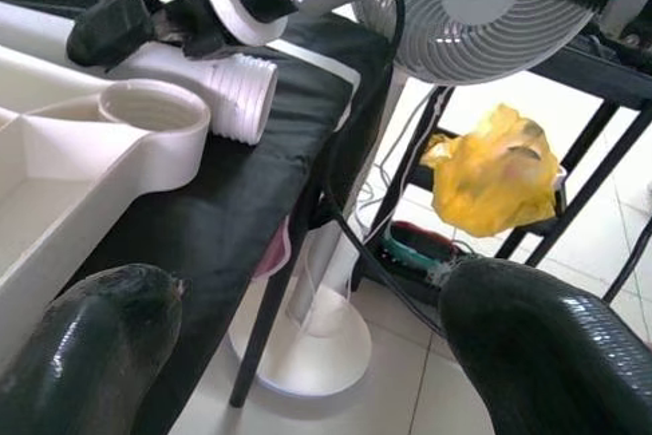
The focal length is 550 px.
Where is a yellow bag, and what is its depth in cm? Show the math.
Pixel: (493, 166)
Edges: (477, 124), (509, 227)
Apparent size = sqrt((509 - 477)^2 + (227 - 124)^2) = 108 px
Physical size: about 21.1 cm
Depth = focal length * physical size / apparent size = 550 * 21.1 / 108 = 107.5 cm
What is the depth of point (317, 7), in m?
0.232
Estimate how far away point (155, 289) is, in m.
0.091
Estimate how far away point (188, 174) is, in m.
0.267
